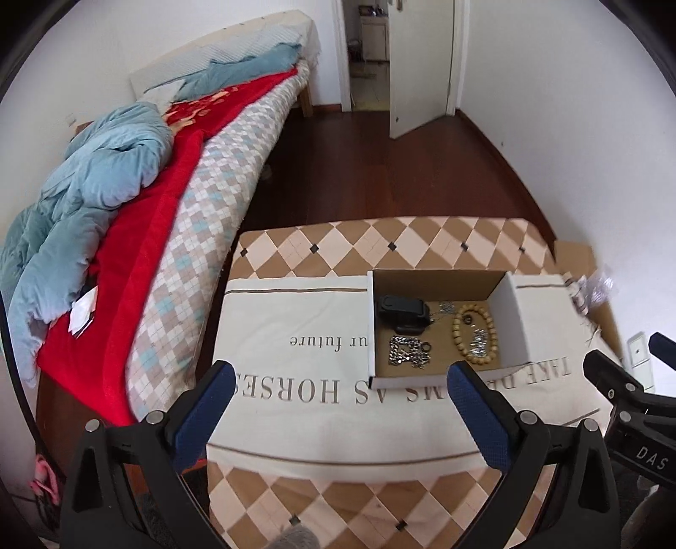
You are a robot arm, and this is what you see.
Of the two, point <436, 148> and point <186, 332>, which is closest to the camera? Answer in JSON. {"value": "point <186, 332>"}
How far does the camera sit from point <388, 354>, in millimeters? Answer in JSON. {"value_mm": 307}
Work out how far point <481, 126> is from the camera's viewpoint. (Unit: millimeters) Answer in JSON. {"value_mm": 1366}
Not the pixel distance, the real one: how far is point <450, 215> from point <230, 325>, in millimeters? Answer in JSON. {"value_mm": 1025}
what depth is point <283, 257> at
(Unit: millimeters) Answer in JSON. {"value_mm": 402}
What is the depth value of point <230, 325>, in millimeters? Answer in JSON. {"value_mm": 348}
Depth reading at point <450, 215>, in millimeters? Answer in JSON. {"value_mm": 1050}
